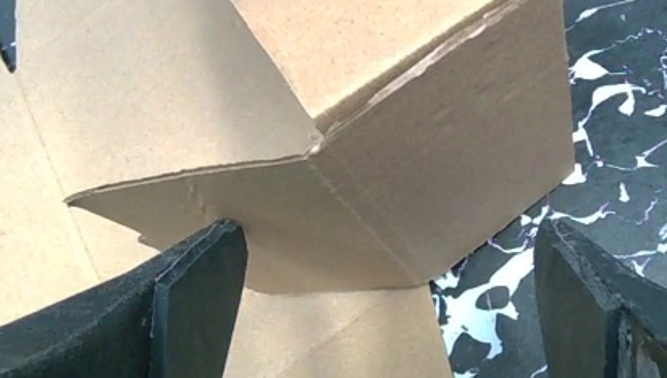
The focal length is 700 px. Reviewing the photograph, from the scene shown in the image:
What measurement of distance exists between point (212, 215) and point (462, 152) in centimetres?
5.6

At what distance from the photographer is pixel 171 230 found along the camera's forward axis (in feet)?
0.558

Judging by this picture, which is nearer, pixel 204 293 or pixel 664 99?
pixel 204 293

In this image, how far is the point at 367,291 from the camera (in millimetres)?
206

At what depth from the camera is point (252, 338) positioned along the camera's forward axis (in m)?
0.216

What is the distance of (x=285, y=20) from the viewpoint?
128 mm

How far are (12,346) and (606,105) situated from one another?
166mm

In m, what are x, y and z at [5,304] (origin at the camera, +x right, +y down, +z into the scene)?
(-0.110, 0.039, 0.254)

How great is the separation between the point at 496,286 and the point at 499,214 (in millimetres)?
22

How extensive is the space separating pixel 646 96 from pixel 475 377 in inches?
3.67

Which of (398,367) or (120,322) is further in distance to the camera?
(398,367)

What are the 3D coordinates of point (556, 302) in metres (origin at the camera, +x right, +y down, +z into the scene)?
(0.040, 0.021, 0.124)

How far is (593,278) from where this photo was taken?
10.2 cm

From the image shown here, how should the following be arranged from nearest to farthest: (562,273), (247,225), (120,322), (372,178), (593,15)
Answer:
(120,322) → (562,273) → (372,178) → (247,225) → (593,15)

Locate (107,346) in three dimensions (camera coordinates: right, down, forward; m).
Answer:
(-0.027, 0.019, 0.088)

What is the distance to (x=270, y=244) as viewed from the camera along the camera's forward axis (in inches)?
6.83

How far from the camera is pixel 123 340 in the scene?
3.67 inches

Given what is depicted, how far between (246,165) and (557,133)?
0.080 m

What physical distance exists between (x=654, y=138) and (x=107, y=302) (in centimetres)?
15.2

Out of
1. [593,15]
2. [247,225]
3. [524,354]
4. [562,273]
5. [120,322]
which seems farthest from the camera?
[593,15]

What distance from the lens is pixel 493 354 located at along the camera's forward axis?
0.613 feet

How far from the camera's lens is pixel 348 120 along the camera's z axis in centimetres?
12.1

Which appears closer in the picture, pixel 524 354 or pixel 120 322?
pixel 120 322
